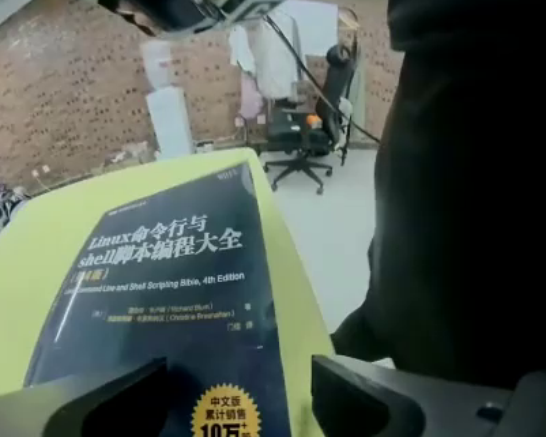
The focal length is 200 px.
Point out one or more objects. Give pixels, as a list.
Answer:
- book [168, 301]

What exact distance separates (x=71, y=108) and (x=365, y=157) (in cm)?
354.1

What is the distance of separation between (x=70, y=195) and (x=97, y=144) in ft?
8.402

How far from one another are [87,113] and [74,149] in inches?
20.62

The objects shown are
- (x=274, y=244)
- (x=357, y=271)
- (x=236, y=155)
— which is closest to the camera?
(x=274, y=244)

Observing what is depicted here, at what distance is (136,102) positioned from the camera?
1909 millimetres

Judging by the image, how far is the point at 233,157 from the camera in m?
0.412

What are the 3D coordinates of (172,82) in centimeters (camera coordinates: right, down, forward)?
(-93.8, -140.4, 178.6)

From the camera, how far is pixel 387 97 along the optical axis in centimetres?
237.4

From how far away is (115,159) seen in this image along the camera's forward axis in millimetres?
1807

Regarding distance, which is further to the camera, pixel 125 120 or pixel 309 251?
pixel 125 120

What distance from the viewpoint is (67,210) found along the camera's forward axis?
0.280 metres

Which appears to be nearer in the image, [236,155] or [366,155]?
[236,155]

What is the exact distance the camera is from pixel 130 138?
2102 mm

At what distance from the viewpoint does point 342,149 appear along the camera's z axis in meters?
2.229

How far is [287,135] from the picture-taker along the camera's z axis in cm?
164.6

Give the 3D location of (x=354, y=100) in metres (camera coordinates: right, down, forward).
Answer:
(0.799, -1.155, 1.902)

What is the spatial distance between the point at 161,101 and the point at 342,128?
175.5cm
